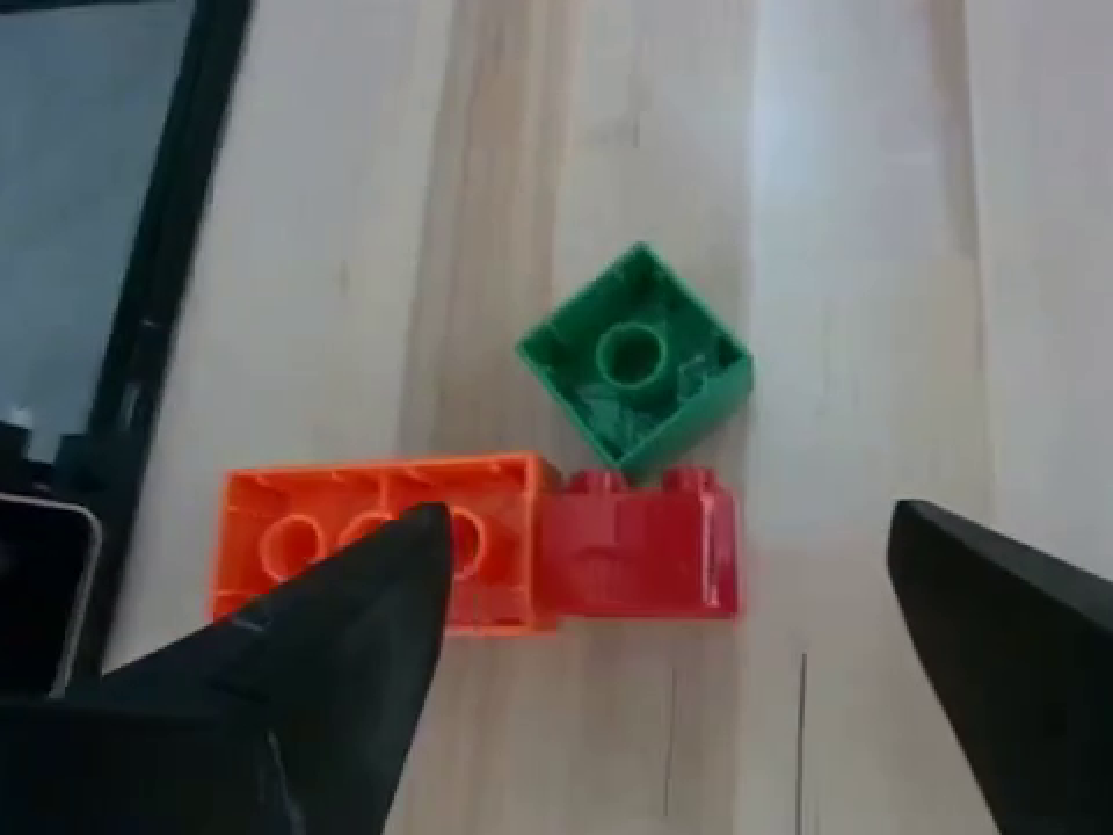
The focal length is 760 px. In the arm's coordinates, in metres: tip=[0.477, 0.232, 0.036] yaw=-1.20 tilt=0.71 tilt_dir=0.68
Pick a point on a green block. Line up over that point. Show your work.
Green block: at (634, 358)
Going straight down, the gripper lands at: (707, 557)
Error right in the image ≈ -0.014 m
Error up in the image ≈ 0.040 m
Image right, in the arm's axes = (cos(yaw), sin(yaw)) = (cos(-1.20), sin(-1.20)) = (0.362, -0.932)
Image up, in the arm's axes = (-sin(yaw), cos(yaw)) = (0.932, 0.362)
Move = error right · image right + error up · image up = -0.014 · (0.362, -0.932) + 0.040 · (0.932, 0.362) = (0.032, 0.028) m
Target = tip + move = (0.477, 0.232) + (0.032, 0.028) = (0.509, 0.260) m
Length of the move = √(0.032² + 0.028²) = 0.043 m
Lined up already (within 0.02 m)? 0.043 ≥ 0.02, so no
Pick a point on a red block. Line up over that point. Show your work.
Red block: at (643, 553)
Going straight down, the gripper lands at: (707, 557)
Error right in the image ≈ -0.011 m
Error up in the image ≈ 0.001 m
Image right, in the arm's axes = (cos(yaw), sin(yaw)) = (cos(-1.20), sin(-1.20)) = (0.362, -0.932)
Image up, in the arm's axes = (-sin(yaw), cos(yaw)) = (0.932, 0.362)
Move = error right · image right + error up · image up = -0.011 · (0.362, -0.932) + 0.001 · (0.932, 0.362) = (-0.003, 0.011) m
Target = tip + move = (0.477, 0.232) + (-0.003, 0.011) = (0.474, 0.243) m
Length of the move = √((-0.003)² + 0.011²) = 0.011 m
Lined up already (within 0.02 m)? 0.011 < 0.02, so yes
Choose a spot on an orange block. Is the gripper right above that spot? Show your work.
Orange block: at (355, 492)
Going straight down, the gripper lands at: (707, 557)
Error right in the image ≈ -0.067 m
Error up in the image ≈ 0.014 m
Image right, in the arm's axes = (cos(yaw), sin(yaw)) = (cos(-1.20), sin(-1.20)) = (0.362, -0.932)
Image up, in the arm's axes = (-sin(yaw), cos(yaw)) = (0.932, 0.362)
Move = error right · image right + error up · image up = -0.067 · (0.362, -0.932) + 0.014 · (0.932, 0.362) = (-0.011, 0.068) m
Target = tip + move = (0.477, 0.232) + (-0.011, 0.068) = (0.466, 0.300) m
Length of the move = √((-0.011)² + 0.068²) = 0.069 m
Lined up (within 0.02 m)? 0.069 ≥ 0.02, so no
